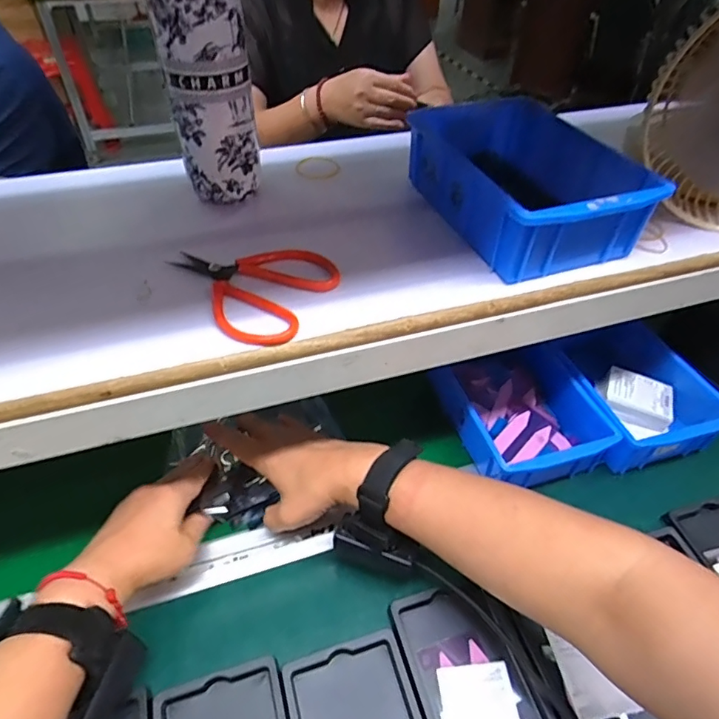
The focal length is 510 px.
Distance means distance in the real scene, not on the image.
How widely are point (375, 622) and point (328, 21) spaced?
924 millimetres

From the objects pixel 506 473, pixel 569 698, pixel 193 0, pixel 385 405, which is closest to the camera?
pixel 193 0

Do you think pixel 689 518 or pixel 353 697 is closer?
pixel 353 697

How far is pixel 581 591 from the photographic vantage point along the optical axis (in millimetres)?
327

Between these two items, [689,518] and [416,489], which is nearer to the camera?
[416,489]

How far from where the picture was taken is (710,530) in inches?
19.24

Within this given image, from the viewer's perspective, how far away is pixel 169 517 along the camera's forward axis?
1.342ft

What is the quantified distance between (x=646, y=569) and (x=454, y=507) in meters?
0.124

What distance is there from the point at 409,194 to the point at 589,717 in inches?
18.02

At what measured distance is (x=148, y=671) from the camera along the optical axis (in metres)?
0.402

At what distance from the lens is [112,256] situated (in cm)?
49.2

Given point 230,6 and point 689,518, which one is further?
point 689,518

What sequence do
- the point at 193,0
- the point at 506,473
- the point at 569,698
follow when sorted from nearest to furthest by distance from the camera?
the point at 193,0, the point at 569,698, the point at 506,473

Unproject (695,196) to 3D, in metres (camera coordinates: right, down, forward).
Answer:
(0.317, -0.154, 0.483)

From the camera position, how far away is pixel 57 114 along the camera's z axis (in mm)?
818

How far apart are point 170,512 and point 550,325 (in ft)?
1.447

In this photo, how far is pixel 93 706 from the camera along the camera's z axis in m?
0.343

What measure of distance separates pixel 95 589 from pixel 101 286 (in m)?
0.265

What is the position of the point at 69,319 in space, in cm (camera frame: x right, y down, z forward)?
(-25.5, -3.5, 45.0)

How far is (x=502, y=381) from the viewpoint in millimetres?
593

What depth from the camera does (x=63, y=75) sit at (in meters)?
2.208

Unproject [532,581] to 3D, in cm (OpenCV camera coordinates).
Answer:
(11.7, 15.0, 34.6)

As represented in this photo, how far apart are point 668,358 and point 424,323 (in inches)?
14.71
